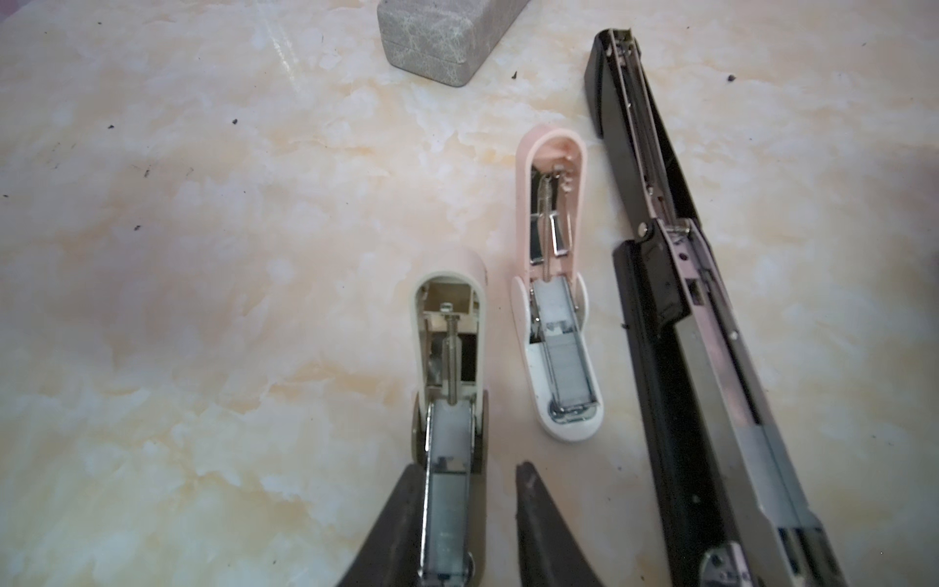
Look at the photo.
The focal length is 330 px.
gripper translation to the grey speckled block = 1.2 centimetres left / 12.8 centimetres up / 18.5 centimetres forward
